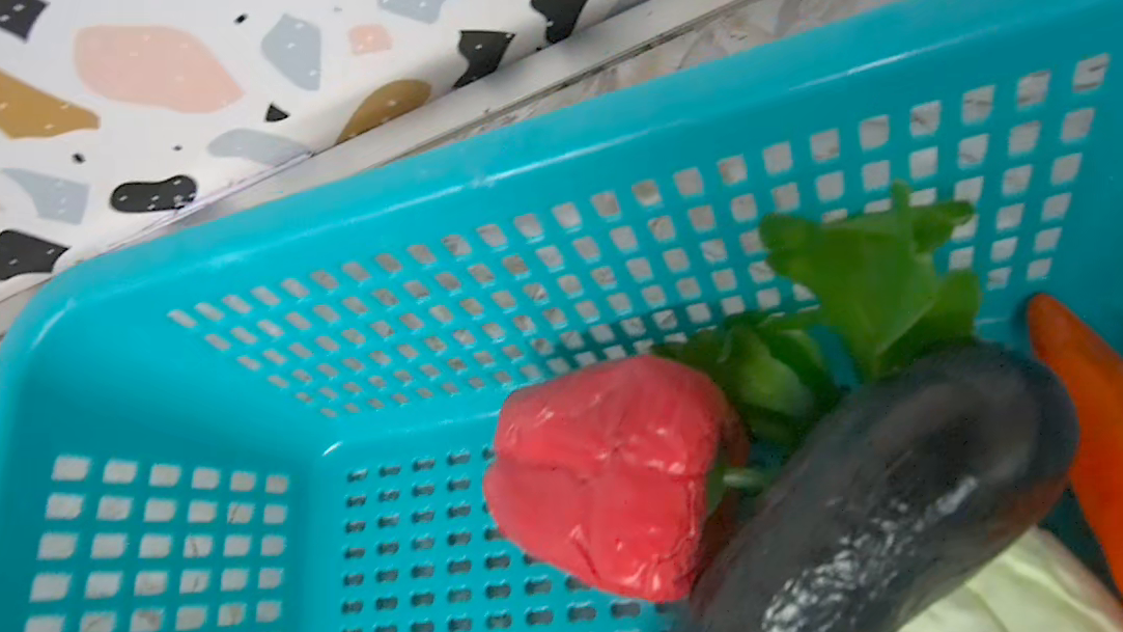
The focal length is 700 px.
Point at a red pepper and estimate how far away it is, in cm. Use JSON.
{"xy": [608, 474], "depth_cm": 18.4}
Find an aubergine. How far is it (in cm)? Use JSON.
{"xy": [858, 549], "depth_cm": 13.7}
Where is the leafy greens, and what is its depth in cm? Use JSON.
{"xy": [871, 275], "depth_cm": 17.2}
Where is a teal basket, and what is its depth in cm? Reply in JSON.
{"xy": [135, 340], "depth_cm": 21.6}
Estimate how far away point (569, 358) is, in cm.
23.7
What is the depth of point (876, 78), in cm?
14.4
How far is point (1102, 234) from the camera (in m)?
0.18
